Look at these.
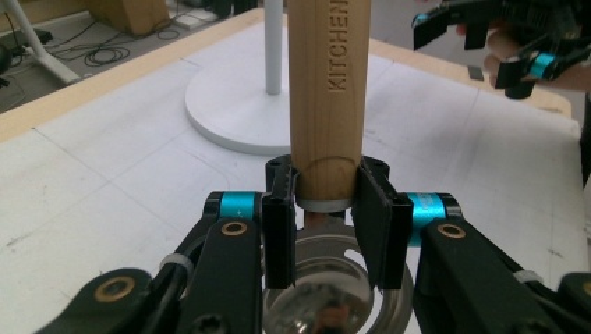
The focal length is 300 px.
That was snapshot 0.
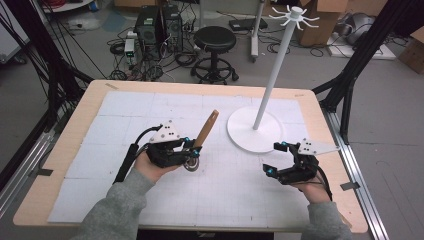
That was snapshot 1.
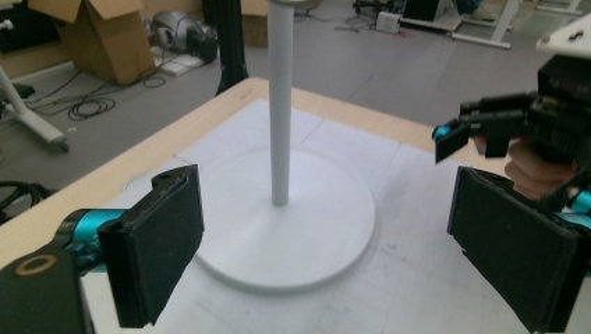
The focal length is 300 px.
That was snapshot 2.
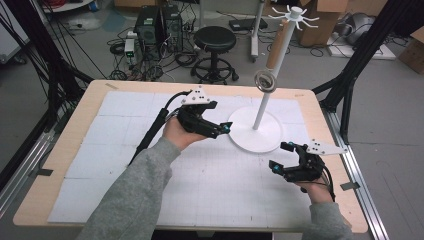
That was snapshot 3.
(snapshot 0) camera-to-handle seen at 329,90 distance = 87 mm.
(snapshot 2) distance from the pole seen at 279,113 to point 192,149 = 205 mm.
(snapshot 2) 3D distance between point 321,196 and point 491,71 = 2523 mm.
